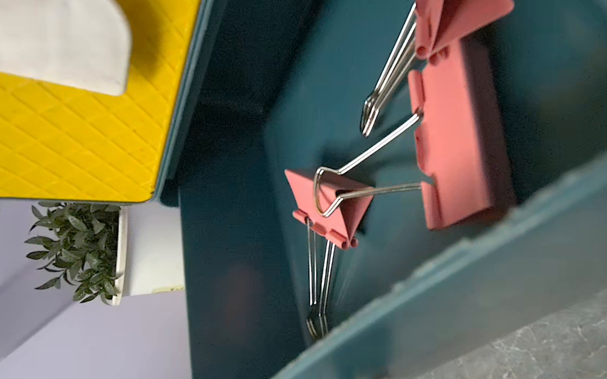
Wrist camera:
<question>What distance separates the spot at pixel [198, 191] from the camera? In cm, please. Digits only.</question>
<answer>19.9</answer>
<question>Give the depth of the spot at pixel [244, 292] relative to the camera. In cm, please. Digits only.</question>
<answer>17.8</answer>
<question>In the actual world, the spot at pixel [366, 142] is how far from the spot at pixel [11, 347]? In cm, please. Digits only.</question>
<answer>68.7</answer>
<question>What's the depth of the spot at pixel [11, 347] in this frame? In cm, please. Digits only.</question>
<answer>61.2</answer>
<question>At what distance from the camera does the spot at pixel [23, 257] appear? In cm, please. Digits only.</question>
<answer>63.9</answer>
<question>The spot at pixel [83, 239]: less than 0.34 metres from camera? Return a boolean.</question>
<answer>false</answer>
